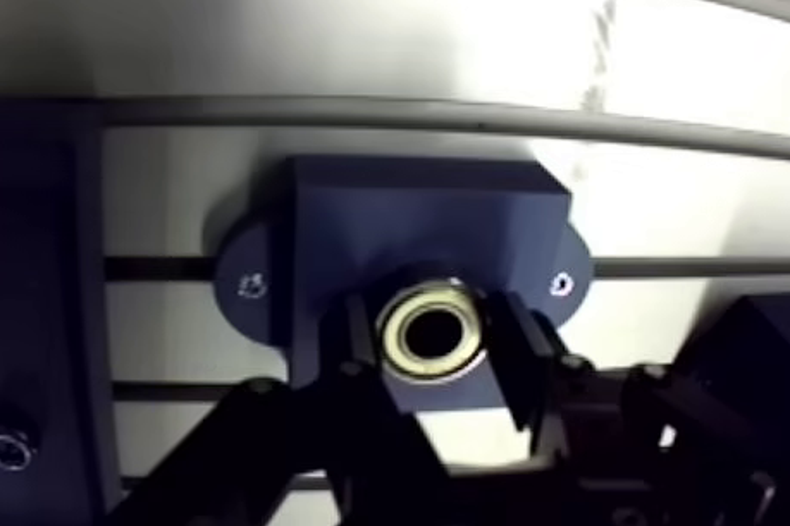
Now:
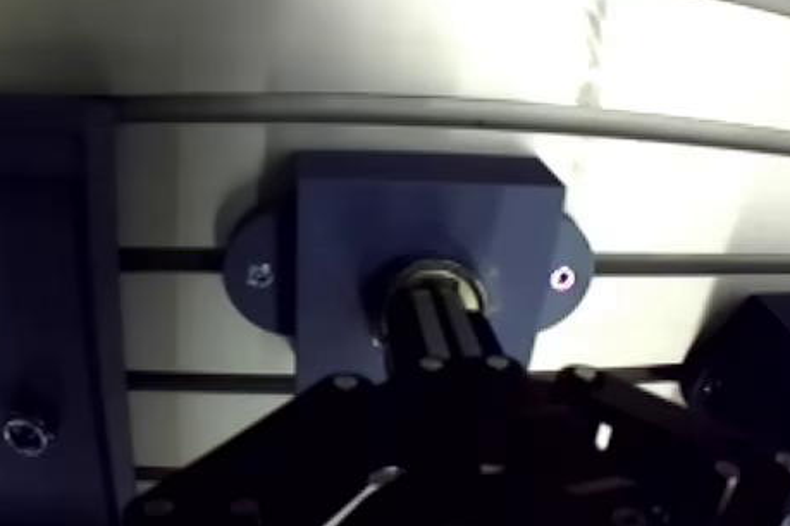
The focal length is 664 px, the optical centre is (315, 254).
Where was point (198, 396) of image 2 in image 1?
[187, 406]
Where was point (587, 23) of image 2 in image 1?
[594, 26]
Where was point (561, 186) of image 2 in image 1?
[567, 193]
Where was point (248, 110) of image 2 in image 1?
[240, 113]
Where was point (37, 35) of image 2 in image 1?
[15, 33]
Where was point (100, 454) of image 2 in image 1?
[85, 467]
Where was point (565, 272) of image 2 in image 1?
[564, 278]
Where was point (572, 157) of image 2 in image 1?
[573, 162]
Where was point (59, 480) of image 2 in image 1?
[42, 493]
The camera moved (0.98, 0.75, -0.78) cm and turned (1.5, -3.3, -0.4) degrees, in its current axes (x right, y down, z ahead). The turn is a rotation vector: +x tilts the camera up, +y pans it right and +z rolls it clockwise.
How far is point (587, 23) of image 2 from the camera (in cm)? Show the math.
Match in image 1: (594, 26)
Lens distortion: too large to triangulate
Depth ≈ 17.5 cm
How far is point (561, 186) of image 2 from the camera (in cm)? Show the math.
Match in image 1: (567, 193)
Lens distortion: too large to triangulate
Depth ≈ 17.5 cm
